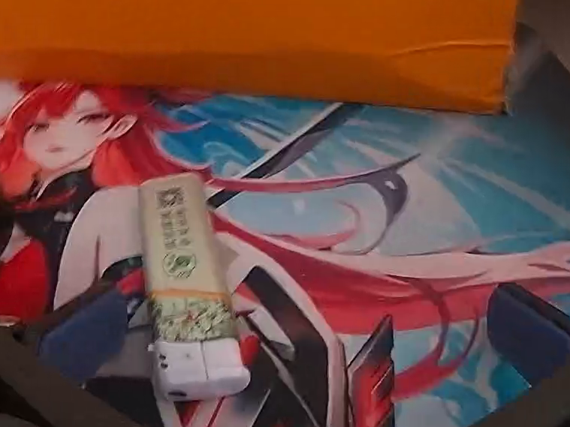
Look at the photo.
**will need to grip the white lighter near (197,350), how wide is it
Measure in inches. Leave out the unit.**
0.9

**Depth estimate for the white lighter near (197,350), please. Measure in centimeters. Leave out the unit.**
13.9

